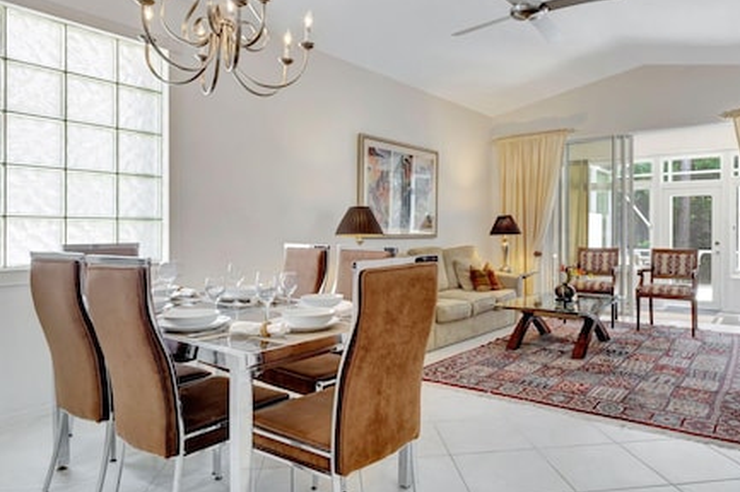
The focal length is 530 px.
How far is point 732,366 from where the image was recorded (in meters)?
4.02

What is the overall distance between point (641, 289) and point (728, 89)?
2445mm

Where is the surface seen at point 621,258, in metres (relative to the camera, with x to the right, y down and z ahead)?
(3.31, 0.17, 6.67)

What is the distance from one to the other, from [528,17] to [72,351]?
327 centimetres

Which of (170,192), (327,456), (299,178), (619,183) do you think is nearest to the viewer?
(327,456)

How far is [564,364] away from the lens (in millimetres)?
4208

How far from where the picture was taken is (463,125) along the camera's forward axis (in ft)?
22.9

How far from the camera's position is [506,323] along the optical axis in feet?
19.9

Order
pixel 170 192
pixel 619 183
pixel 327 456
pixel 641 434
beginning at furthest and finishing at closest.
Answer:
pixel 619 183
pixel 170 192
pixel 641 434
pixel 327 456

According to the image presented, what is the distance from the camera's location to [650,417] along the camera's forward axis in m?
3.01

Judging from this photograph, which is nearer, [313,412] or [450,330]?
[313,412]

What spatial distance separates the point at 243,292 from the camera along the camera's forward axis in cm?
267

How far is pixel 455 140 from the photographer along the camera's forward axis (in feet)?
22.3

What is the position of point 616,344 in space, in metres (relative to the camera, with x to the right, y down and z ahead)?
(2.33, 0.93, 4.83)

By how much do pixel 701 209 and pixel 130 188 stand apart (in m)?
7.39

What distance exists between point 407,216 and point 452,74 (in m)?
1.67

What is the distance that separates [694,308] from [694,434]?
2962mm

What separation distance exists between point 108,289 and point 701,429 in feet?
9.81

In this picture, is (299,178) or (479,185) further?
(479,185)

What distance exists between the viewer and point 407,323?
68.9 inches

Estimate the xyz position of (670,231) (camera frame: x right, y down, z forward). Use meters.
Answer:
(4.57, -0.22, 7.62)

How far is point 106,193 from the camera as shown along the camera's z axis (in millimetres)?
3741

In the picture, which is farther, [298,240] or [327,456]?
[298,240]
